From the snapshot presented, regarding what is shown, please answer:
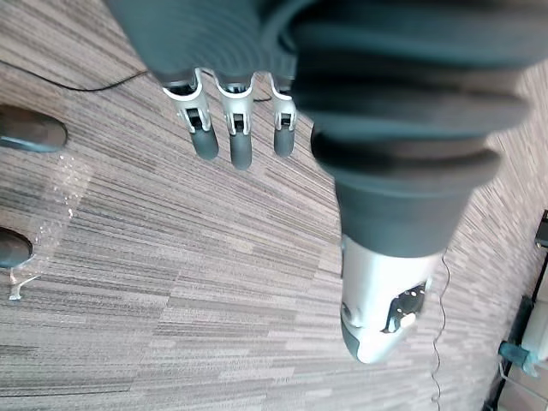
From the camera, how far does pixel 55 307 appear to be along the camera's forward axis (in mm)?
526

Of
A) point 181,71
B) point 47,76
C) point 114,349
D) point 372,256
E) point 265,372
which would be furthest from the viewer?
point 265,372

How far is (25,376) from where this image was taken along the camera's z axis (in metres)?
0.515

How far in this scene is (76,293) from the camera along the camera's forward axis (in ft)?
1.776

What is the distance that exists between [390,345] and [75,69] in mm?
630

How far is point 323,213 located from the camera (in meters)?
0.893

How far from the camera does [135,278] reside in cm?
60.1

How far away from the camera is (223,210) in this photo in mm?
685

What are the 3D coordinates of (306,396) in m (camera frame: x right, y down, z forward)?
(0.100, 0.739, 1.048)

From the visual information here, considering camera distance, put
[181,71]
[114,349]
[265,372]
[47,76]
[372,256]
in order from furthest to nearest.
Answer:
[265,372] → [114,349] → [47,76] → [372,256] → [181,71]

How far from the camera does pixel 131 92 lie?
518 mm

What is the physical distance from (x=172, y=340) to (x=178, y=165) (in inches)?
17.97

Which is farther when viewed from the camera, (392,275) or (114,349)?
(114,349)

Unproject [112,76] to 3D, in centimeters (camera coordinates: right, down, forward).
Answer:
(-32.2, -26.1, 49.6)

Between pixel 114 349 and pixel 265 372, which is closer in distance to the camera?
pixel 114 349

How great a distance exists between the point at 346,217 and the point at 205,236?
0.630m

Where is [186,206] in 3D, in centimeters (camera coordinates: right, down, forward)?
(-23.1, -1.6, 63.0)

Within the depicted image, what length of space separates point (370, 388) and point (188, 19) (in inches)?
65.70

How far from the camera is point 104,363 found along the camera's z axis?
60.2 centimetres

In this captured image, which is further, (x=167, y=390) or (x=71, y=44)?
(x=167, y=390)

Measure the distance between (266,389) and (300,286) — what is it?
1.250ft

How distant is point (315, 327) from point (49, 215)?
2.869ft

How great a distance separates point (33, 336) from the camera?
0.514 m
